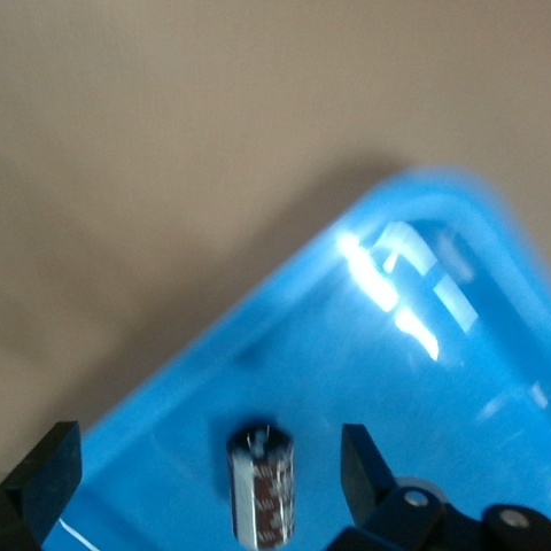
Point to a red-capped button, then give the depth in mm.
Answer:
not found
